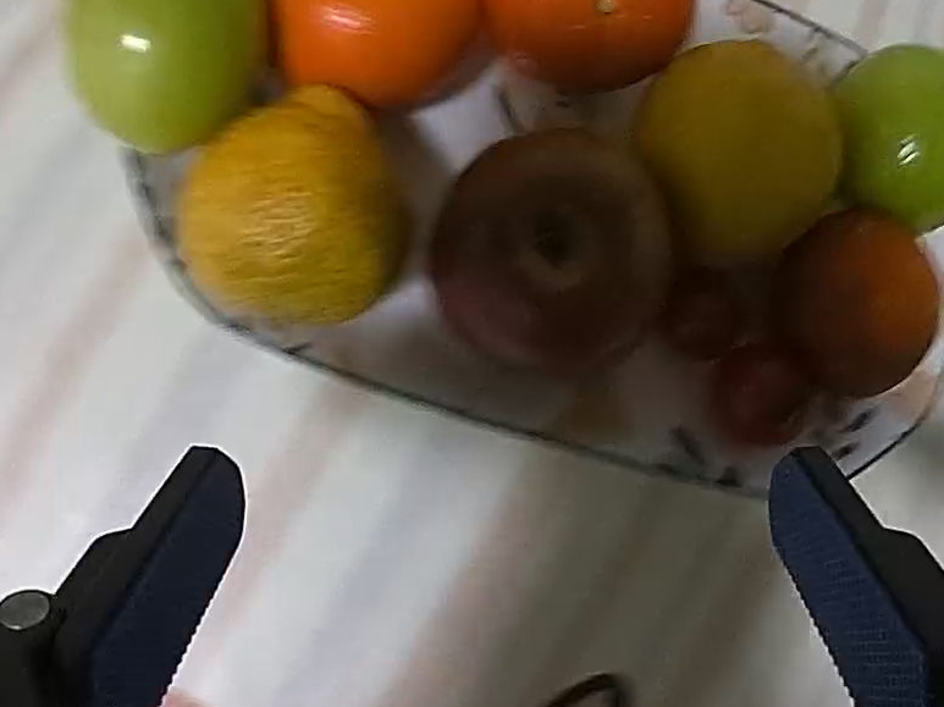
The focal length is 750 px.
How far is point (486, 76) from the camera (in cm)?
23.3
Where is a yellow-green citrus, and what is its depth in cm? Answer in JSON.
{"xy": [737, 148], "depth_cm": 18.6}
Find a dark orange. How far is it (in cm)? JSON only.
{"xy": [860, 300], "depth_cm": 18.8}
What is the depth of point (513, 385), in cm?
20.3
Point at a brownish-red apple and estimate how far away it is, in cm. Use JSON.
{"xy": [553, 246], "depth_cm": 16.8}
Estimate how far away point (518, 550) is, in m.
0.213
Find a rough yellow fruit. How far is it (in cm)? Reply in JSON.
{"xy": [291, 206], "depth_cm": 16.0}
